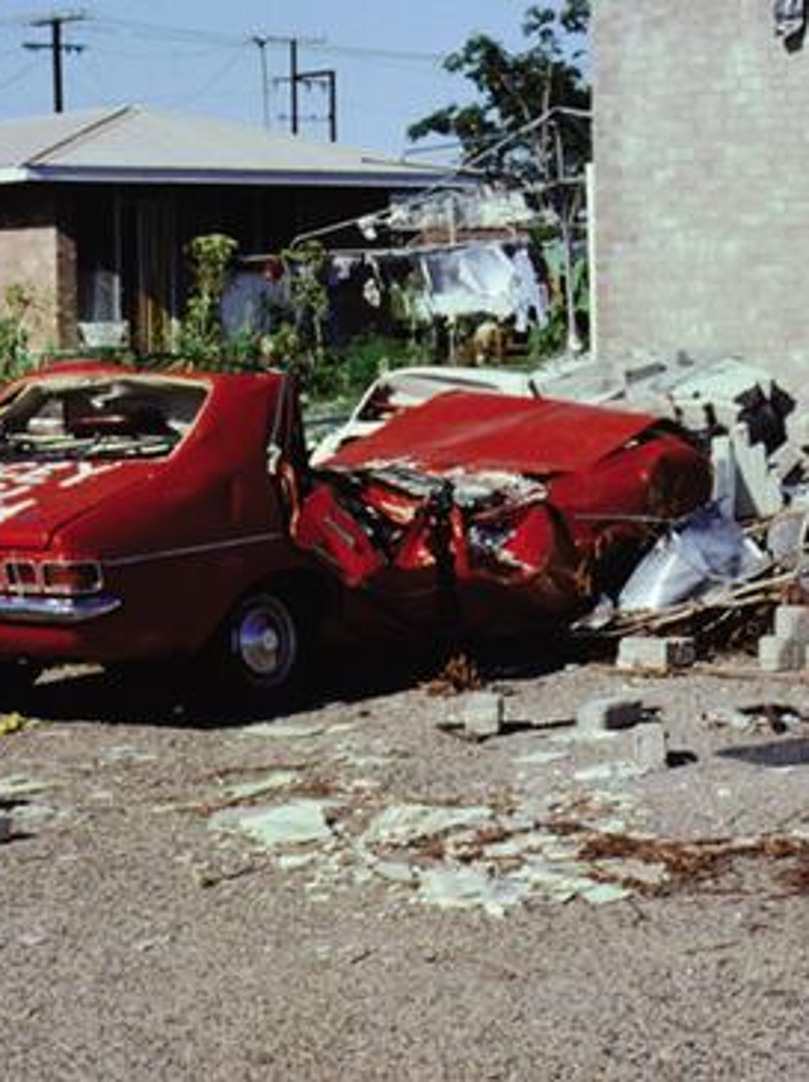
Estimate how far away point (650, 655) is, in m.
11.117
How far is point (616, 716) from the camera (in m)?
9.602
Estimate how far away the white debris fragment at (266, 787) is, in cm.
870.3
